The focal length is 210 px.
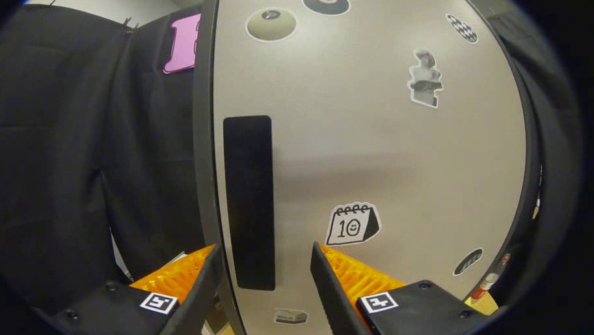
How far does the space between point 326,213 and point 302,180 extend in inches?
1.43

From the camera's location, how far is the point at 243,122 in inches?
6.01

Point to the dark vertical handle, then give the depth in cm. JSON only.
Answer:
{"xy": [248, 201], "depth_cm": 15.8}

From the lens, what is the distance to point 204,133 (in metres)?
0.156

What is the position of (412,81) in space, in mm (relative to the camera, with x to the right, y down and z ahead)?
(101, -82, 150)

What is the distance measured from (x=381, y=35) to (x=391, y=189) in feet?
0.506

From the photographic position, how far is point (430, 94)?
150 millimetres

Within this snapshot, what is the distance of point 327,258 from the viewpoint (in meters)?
0.125

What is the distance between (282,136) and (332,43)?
0.101 meters

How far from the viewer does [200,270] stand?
10.1 centimetres

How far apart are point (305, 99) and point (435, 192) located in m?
0.146

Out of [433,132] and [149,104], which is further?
[149,104]

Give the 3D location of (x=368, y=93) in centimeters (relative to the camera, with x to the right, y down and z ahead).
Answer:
(5.8, -6.6, 15.3)

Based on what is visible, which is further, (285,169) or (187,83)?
(187,83)

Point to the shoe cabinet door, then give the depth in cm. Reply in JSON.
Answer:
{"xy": [370, 135], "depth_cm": 15.7}

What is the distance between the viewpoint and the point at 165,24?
2.032ft

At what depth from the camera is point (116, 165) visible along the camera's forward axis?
59.7 cm

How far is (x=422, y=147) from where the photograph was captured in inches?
6.19
